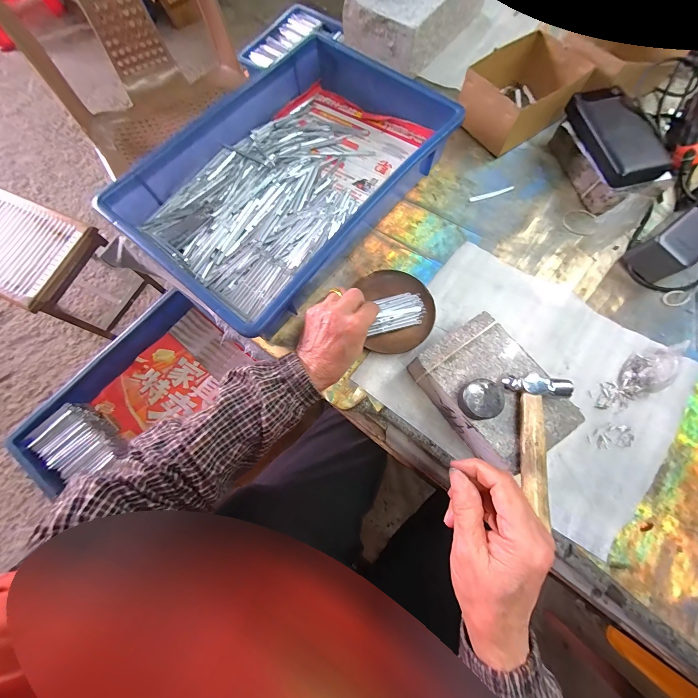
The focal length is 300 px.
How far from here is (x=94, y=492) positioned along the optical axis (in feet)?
0.765

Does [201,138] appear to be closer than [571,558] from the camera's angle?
No

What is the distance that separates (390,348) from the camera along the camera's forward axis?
1.236 feet

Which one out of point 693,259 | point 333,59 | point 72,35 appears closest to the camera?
point 693,259

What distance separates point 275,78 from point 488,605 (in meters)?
0.666

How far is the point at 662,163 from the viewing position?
38.7 cm

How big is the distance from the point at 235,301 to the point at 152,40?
2.402 ft

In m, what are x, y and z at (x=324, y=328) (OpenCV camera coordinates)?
(-0.026, -0.021, 0.310)

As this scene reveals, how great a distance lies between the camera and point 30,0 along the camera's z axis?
1.219 metres

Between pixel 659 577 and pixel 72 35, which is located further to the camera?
pixel 72 35

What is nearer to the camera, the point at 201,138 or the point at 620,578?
the point at 620,578

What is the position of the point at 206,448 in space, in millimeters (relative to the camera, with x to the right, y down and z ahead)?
(-133, 93, 278)

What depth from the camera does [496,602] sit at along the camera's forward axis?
7.65 inches

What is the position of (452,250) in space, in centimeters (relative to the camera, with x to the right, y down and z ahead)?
(14.7, -14.0, 42.4)

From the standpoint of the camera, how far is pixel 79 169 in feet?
3.816

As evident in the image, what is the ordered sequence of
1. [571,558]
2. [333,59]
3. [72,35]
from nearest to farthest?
[571,558] < [333,59] < [72,35]

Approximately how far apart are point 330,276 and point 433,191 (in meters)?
0.213

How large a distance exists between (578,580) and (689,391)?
26.4cm

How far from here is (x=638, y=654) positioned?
651 mm

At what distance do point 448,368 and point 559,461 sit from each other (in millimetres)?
177

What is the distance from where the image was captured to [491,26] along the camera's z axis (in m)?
0.559

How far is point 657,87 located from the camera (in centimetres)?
50.0

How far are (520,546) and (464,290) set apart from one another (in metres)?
0.300
